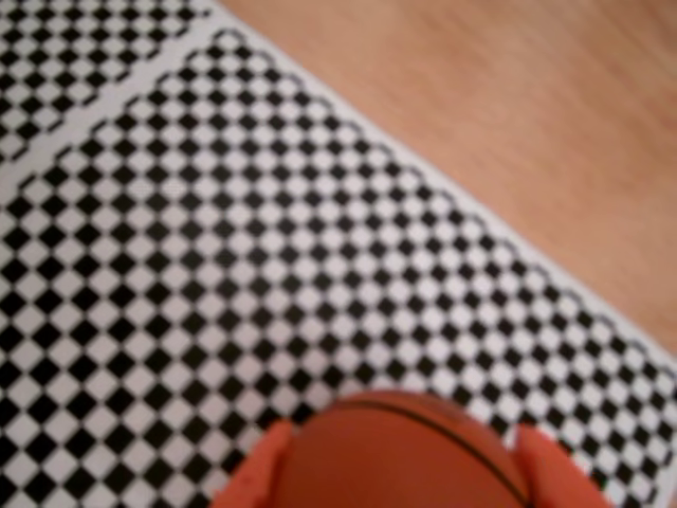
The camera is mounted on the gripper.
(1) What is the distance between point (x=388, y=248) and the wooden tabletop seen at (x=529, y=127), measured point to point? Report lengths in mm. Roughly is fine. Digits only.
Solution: 71
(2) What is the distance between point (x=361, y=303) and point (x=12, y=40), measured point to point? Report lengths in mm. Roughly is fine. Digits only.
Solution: 138
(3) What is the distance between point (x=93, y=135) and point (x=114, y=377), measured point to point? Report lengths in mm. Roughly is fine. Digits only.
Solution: 70
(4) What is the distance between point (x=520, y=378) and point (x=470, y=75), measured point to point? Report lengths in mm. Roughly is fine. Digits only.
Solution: 105
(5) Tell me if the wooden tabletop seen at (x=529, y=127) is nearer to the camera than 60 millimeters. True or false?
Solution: false
